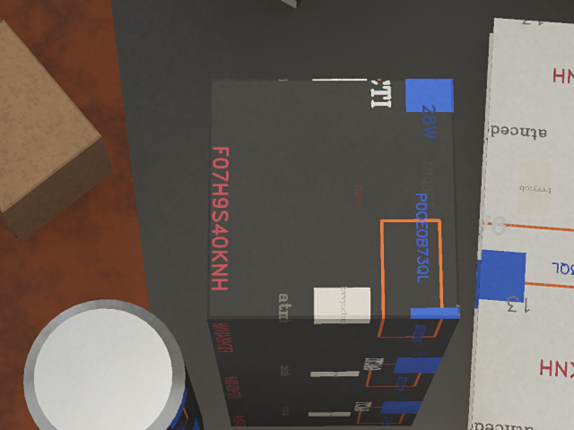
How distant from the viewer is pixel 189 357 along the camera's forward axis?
0.70 metres

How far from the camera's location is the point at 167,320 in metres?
0.71

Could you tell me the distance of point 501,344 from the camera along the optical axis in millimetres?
685

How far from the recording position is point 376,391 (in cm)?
61.3

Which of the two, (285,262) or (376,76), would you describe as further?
(376,76)

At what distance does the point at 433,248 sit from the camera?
1.636 ft

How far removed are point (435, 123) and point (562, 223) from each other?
0.20m

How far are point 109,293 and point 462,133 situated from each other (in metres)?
0.16

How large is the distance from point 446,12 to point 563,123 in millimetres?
74

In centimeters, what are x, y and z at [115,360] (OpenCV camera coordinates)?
(-5.6, 4.7, 56.6)

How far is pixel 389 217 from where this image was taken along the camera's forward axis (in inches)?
19.73

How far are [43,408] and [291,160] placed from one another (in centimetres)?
12.5

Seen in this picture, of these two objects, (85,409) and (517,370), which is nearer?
(85,409)

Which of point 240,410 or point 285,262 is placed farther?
point 240,410

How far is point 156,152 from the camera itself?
725mm

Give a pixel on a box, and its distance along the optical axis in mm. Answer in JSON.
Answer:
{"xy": [331, 247], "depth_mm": 499}

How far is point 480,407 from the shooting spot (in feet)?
2.23

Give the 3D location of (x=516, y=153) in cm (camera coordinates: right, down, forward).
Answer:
(9.3, -2.5, 70.6)
